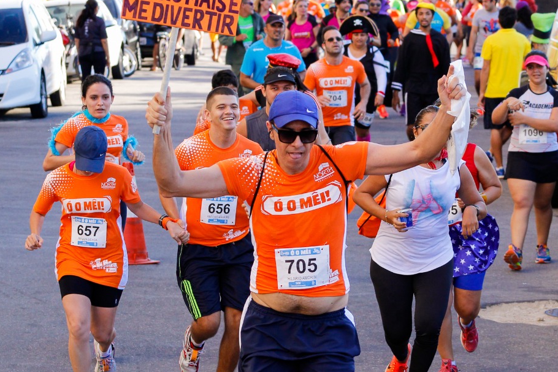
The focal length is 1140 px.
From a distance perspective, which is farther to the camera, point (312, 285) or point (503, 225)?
point (503, 225)

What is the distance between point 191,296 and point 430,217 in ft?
4.64

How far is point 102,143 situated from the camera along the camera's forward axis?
6.27 metres

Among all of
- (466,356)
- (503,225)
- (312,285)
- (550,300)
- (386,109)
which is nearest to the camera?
(312,285)

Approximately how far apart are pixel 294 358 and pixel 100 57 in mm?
15984

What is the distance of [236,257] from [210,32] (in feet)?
5.65

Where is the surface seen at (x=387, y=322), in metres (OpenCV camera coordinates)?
(0.59, 0.74, 6.19)

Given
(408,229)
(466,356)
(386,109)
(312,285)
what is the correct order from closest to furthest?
(312,285) → (408,229) → (466,356) → (386,109)

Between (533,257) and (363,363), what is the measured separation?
3774 mm

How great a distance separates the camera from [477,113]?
642 cm

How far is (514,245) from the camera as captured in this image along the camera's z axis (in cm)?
965

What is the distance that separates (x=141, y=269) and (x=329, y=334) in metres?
5.16

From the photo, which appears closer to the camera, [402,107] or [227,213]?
[227,213]

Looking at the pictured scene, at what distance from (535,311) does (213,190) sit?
4.45 meters

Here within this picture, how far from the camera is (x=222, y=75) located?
7540mm

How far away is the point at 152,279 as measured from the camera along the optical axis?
9363 mm

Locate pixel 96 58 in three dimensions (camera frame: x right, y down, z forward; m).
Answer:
(-3.20, -2.24, 20.05)

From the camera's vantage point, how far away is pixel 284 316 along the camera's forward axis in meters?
4.76

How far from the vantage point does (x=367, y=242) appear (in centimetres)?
1094

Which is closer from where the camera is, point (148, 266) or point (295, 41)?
point (148, 266)

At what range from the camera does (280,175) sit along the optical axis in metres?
4.75

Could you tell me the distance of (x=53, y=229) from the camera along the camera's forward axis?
11.3m

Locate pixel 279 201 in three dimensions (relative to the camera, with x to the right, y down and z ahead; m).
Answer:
(0.00, 0.07, 4.73)
